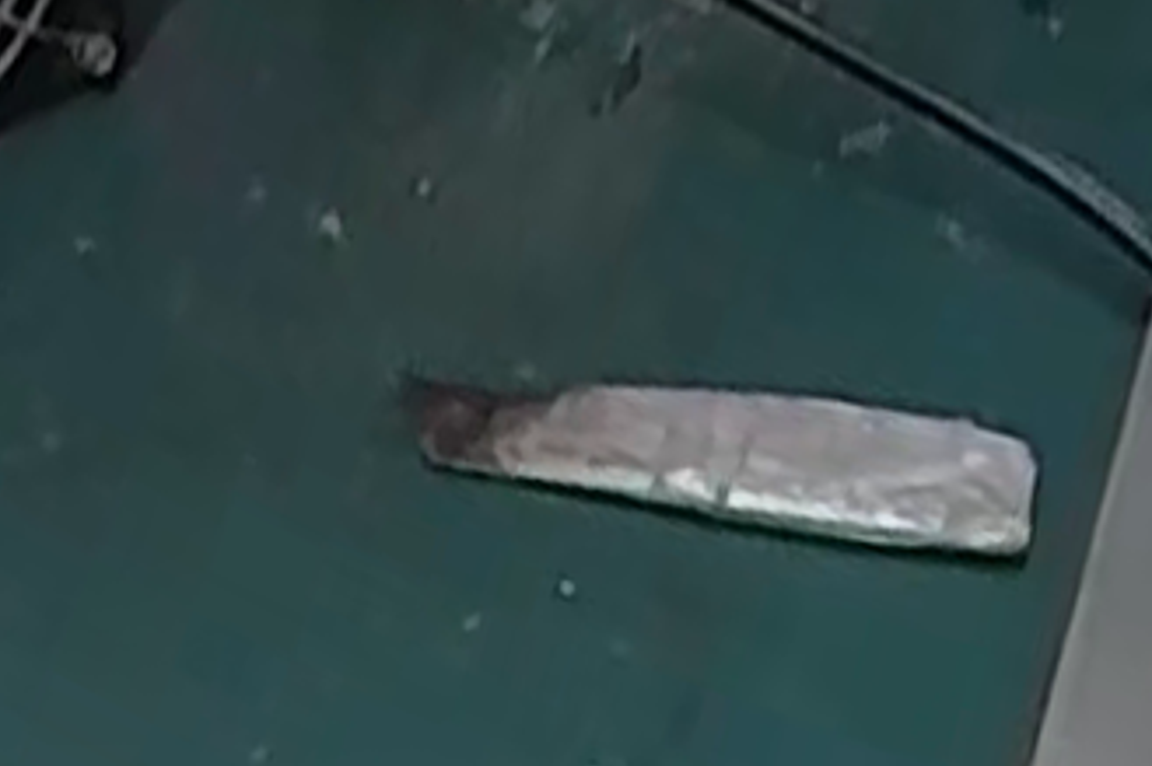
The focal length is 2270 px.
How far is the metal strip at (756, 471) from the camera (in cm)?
35.4
